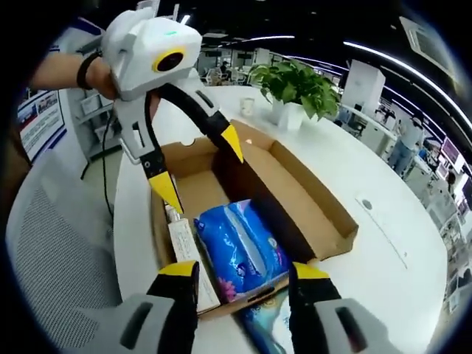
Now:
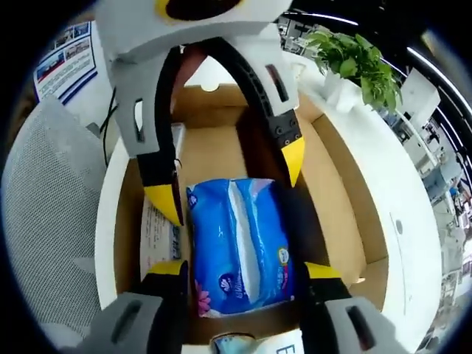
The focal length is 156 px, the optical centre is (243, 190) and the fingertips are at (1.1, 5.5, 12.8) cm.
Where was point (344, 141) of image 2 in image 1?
[296, 157]
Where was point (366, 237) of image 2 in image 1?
[335, 220]
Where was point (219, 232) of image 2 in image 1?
[226, 239]
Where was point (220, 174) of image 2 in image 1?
[214, 204]
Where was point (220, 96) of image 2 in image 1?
[196, 148]
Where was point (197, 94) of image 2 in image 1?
[179, 149]
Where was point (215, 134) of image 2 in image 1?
[199, 179]
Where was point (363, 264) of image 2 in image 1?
[339, 238]
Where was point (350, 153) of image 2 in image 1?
[304, 165]
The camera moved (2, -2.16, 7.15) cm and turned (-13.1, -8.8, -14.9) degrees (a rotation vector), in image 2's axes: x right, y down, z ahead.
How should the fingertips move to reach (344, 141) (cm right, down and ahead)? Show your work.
Match in image 1: (296, 157)
Lens distortion: too large to triangulate
Depth by eye ≈ 22.8 cm
Right of the camera ≈ 18.2 cm
Down from the camera ≈ -8.8 cm
Offset = (right, down, depth) - fingertips = (18.2, -8.8, 22.8) - (1.1, 5.5, 12.8) = (17.1, -14.3, 10.0) cm
Would the fingertips close on that exact spot? no
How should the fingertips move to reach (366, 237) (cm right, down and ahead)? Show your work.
Match in image 1: (335, 220)
Lens distortion: too large to triangulate
Depth by eye ≈ 17.0 cm
Right of the camera ≈ 18.2 cm
Down from the camera ≈ 6.9 cm
Offset = (right, down, depth) - fingertips = (18.2, 6.9, 17.0) - (1.1, 5.5, 12.8) = (17.1, 1.4, 4.2) cm
Would the fingertips close on that exact spot? no
